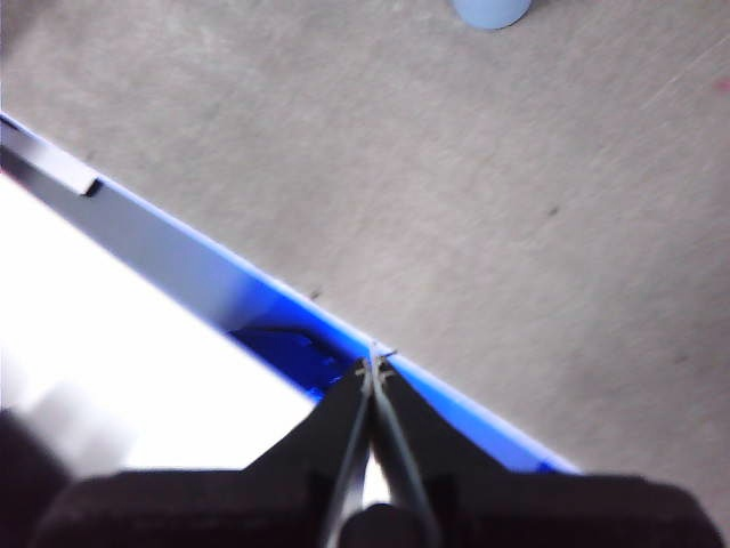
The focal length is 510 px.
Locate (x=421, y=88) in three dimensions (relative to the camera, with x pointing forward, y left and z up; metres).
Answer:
(0.373, -0.034, 0.133)

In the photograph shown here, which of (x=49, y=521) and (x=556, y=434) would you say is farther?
(x=556, y=434)

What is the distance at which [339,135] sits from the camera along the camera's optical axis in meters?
0.38

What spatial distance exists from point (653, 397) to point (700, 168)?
5.76 inches

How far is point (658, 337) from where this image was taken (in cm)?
30.3

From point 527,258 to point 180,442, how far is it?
261 mm

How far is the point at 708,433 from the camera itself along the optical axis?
28.6 cm

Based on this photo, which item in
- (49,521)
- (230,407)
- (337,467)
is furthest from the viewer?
(230,407)

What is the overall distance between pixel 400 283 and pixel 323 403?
0.25 metres

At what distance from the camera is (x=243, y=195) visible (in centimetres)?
37.8

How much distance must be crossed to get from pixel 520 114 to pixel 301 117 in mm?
158

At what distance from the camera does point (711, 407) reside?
289 millimetres

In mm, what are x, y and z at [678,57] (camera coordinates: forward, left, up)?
(341, -201, 142)

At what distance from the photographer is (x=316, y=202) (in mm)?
366

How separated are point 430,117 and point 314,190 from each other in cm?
9.8

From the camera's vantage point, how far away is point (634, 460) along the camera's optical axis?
11.39 inches

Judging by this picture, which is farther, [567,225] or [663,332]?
[567,225]

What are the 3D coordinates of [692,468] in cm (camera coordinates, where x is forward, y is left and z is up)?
(28.3, -17.5, -10.8)

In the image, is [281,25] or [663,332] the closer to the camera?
[663,332]

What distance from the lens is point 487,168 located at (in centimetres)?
35.0

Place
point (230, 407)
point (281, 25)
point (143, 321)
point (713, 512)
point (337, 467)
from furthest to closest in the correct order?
point (281, 25)
point (143, 321)
point (230, 407)
point (713, 512)
point (337, 467)

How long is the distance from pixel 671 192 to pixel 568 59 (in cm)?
11.4

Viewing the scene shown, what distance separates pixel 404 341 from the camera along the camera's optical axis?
0.33m
